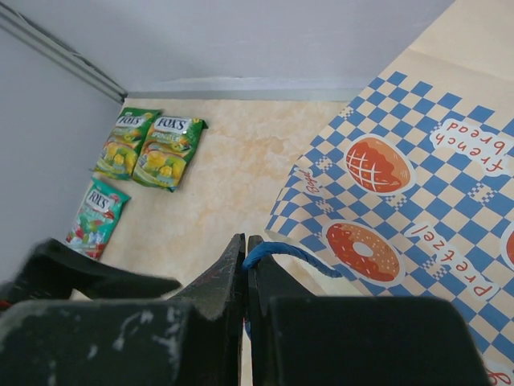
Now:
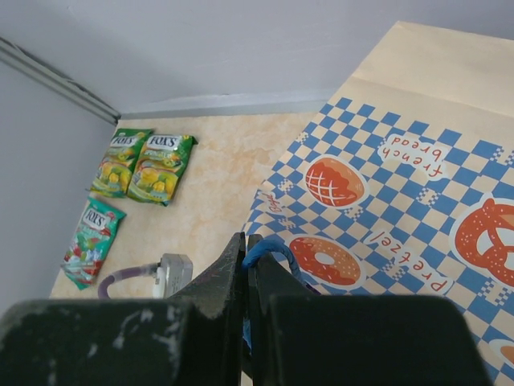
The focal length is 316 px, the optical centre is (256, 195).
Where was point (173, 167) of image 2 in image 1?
[181, 152]
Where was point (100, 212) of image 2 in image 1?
[104, 194]
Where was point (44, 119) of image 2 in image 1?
[48, 94]
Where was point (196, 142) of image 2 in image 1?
[206, 126]
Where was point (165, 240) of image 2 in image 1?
[171, 227]
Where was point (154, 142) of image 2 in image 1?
[162, 124]
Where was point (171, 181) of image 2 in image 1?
[179, 166]
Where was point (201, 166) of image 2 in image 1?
[210, 152]
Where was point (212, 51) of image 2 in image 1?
[229, 30]
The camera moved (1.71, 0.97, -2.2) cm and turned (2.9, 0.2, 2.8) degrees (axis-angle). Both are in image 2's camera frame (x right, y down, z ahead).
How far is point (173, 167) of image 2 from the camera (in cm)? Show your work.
Same point in image 1: (181, 152)
Lens distortion: small
Corrected for the turn = (181, 152) rotated by (-2.9, -0.2, -2.8) degrees = (179, 172)
Parallax in x = 179 - 173 = 6 px, too small to triangulate
Estimated depth: about 59.6 cm
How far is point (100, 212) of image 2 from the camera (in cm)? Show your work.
Same point in image 1: (104, 194)
Lens distortion: small
Corrected for the turn = (104, 194) rotated by (-2.9, -0.2, -2.8) degrees = (103, 217)
Parallax in y = 217 - 212 = 5 px, too small to triangulate
Estimated depth: about 66.2 cm
